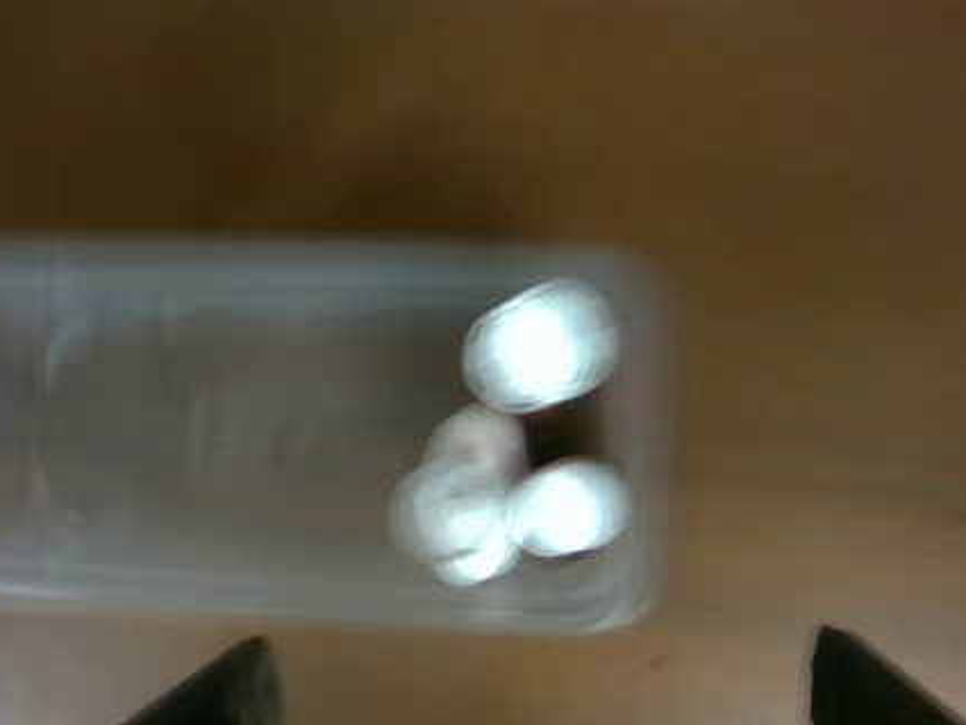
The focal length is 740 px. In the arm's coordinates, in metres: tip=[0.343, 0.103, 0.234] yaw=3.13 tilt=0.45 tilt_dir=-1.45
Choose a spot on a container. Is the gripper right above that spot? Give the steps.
Container: pixel (126, 419)
Going straight down, the gripper lands at: (545, 526)
Offset right in the picture ≈ -0.211 m
Offset up in the picture ≈ 0.032 m
Picture right, in the arm's axes = (cos(yaw), sin(yaw)) = (cos(3.13), sin(3.13)) = (-1.000, 0.012)
Picture up, in the arm's axes = (-sin(yaw), cos(yaw)) = (-0.012, -1.000)
Move = offset right · picture right + offset up · picture up = -0.211 · (-1.000, 0.012) + 0.032 · (-0.012, -1.000) = (0.211, -0.035) m
New position = tip + move = (0.343, 0.103) + (0.211, -0.035) = (0.554, 0.068) m
Distance to move = √(0.211² + (-0.035)²) = 0.214 m
Lined up (within 0.02 m)? 0.214 ≥ 0.02, so no
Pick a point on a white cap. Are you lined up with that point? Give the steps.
White cap: pixel (539, 351)
Going straight down, the gripper lands at: (545, 526)
Offset right in the picture ≈ -0.001 m
Offset up in the picture ≈ 0.053 m
Picture right, in the arm's axes = (cos(yaw), sin(yaw)) = (cos(3.13), sin(3.13)) = (-1.000, 0.012)
Picture up, in the arm's axes = (-sin(yaw), cos(yaw)) = (-0.012, -1.000)
Move = offset right · picture right + offset up · picture up = -0.001 · (-1.000, 0.012) + 0.053 · (-0.012, -1.000) = (0.000, -0.053) m
New position = tip + move = (0.343, 0.103) + (0.000, -0.053) = (0.343, 0.050) m
Distance to move = √(0.000² + (-0.053)²) = 0.053 m
Lined up (within 0.02 m)? 0.053 ≥ 0.02, so no
